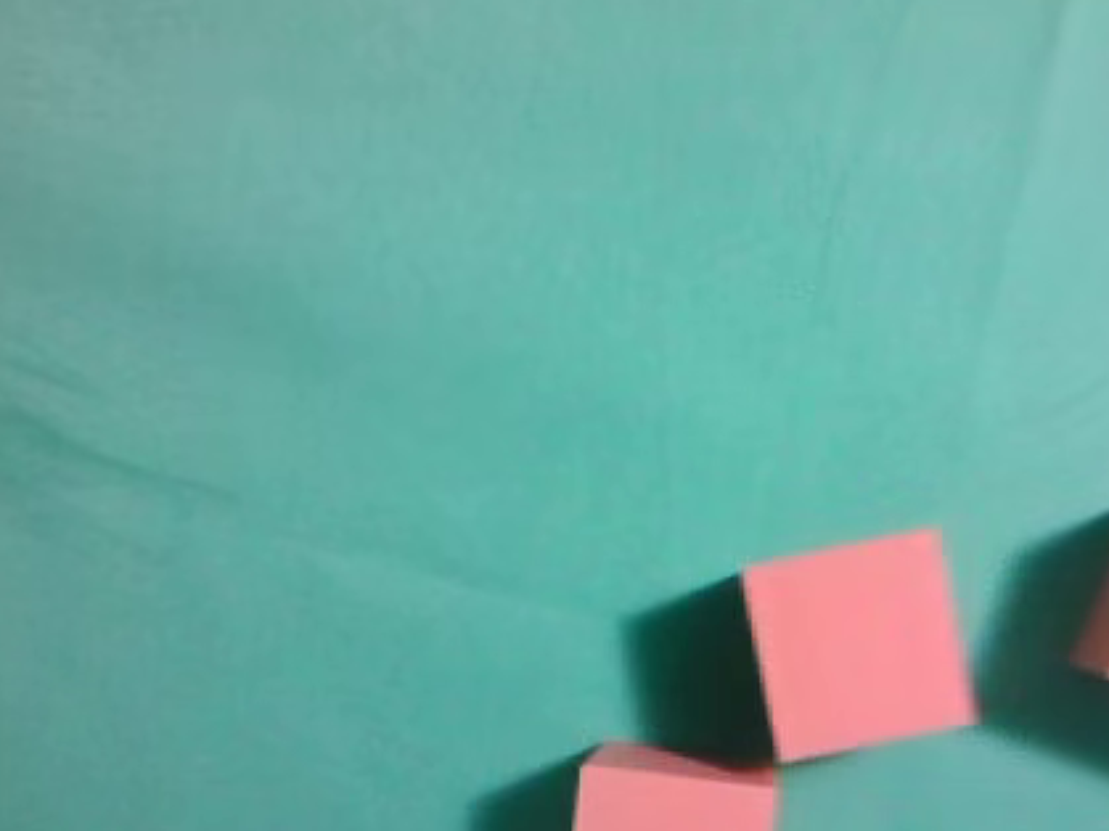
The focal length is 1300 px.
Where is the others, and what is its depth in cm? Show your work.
Position in the image: (856, 641)
Edge pixels: (758, 666), (960, 623)
Size in pixels = √((960 − 758)² + (666 − 623)²) = 207 px
Physical size ≈ 3.2 cm
Distance from the camera = focal length × physical size / size in pixels = 1300 × 3.2 / 207 = 20.1 cm
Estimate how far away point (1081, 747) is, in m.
0.23
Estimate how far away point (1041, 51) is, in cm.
22.3
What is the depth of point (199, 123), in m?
0.24
